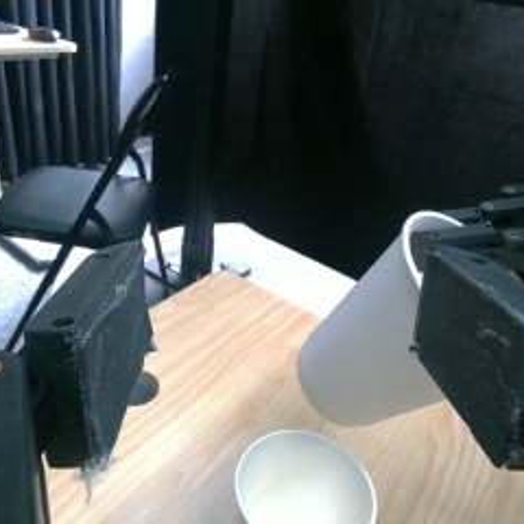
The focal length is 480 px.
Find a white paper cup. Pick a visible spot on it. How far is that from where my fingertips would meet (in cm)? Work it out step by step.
Where the fingertips would meet: at (280, 294), depth ≈ 11.4 cm
White paper cup: at (302, 483), depth ≈ 32.4 cm
Forward = object depth - fingertip depth = 32.4 - 11.4 = 21.0 cm
Right of the fingertips ≈ 3.3 cm
Down from the fingertips ≈ 14.3 cm
Distance = sqrt(forward^2 + right^2 + down^2) = sqrt(21.0^2 + 3.3^2 + 14.3^2) = 25.6 cm
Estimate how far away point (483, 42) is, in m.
1.07
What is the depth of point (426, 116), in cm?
119.0
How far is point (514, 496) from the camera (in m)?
0.43
